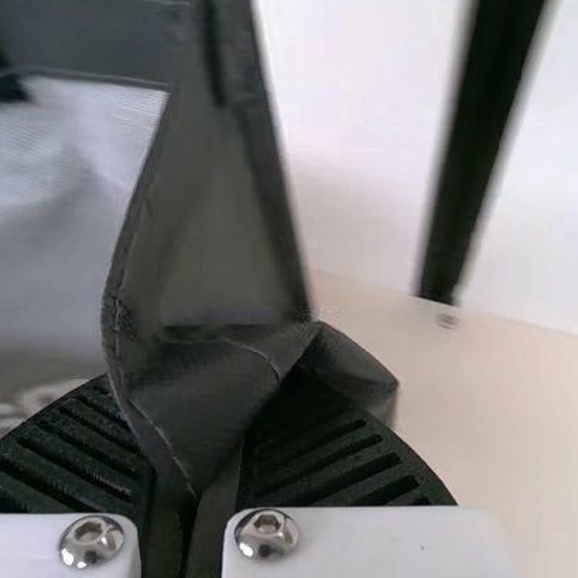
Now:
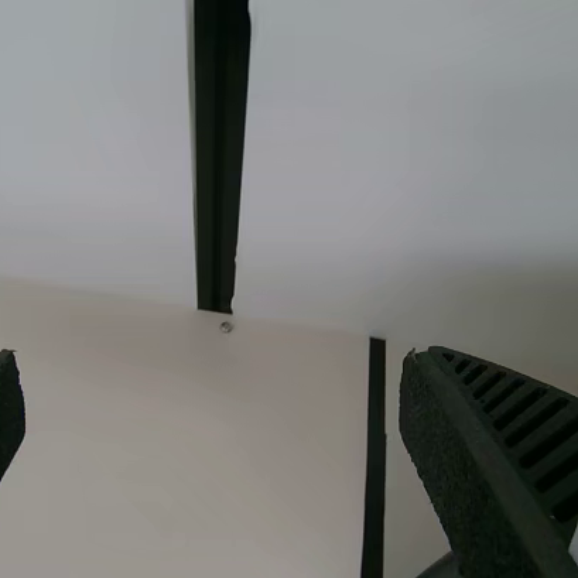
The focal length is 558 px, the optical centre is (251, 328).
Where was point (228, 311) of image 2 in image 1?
[449, 302]
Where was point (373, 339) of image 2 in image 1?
out of view
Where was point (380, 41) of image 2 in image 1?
out of view
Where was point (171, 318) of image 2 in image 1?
[380, 304]
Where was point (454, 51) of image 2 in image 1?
out of view
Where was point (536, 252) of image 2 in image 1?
out of view
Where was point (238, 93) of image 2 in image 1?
[532, 18]
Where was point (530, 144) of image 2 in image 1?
out of view
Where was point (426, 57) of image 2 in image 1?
out of view
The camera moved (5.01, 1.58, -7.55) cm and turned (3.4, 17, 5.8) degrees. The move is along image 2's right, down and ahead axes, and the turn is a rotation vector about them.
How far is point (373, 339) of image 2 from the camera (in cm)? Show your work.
Same point in image 1: out of view, so can't triangulate
Estimated depth: about 61.9 cm
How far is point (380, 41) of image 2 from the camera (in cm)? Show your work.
Same point in image 1: out of view, so can't triangulate
Estimated depth: about 36.4 cm
